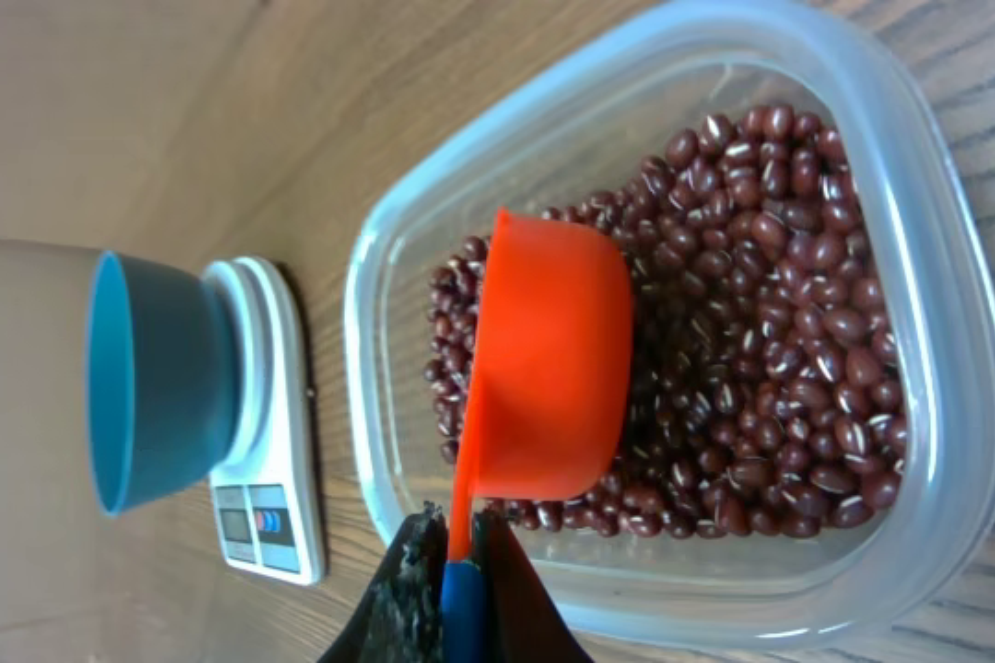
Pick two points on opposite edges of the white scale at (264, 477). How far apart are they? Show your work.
True span ≈ 21.3 cm
Edges: (241, 258), (272, 577)
Span in the image = sqrt((272 - 241)^2 + (577 - 258)^2) = 321 px
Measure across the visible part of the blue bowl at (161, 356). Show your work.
True span ≈ 13.9 cm
Edges: (162, 266), (162, 496)
Span in the image = 496 - 266 = 230 px
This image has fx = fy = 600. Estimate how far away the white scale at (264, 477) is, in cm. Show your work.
Distance = focal length * true span / span in the image = 600 * 21.3 / 321 = 39.8 cm
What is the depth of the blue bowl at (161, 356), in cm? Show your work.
Distance = focal length * true span / span in the image = 600 * 13.9 / 230 = 36.3 cm
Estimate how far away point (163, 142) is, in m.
0.685
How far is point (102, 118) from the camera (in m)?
0.621
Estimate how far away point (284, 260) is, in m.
0.423
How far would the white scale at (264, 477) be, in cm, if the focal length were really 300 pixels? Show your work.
Distance = focal length * true span / span in the image = 300 * 21.3 / 321 = 19.9 cm
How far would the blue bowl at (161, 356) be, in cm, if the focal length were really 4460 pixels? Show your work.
Distance = focal length * true span / span in the image = 4460 * 13.9 / 230 = 269.5 cm
